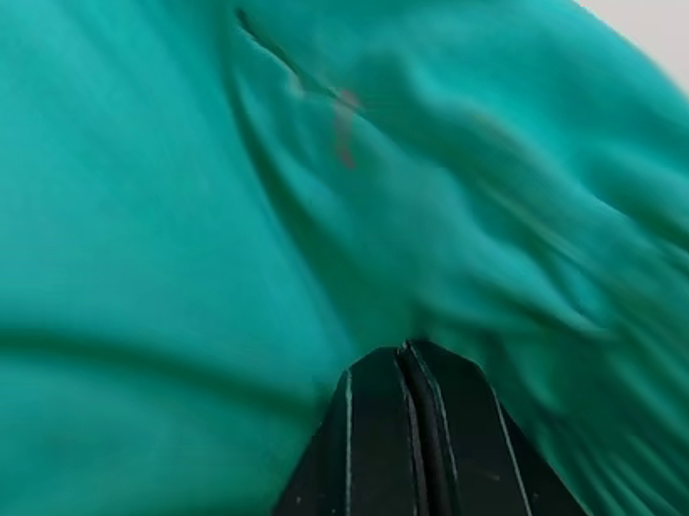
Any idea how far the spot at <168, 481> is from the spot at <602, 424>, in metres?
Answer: About 0.055m.
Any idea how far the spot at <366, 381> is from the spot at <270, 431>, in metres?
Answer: About 0.019m.
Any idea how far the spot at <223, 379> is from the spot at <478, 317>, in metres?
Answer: About 0.036m.
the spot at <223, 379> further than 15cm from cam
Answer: No.
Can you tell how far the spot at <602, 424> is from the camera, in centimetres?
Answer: About 7.7cm.
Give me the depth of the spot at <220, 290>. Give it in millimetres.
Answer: About 96mm.
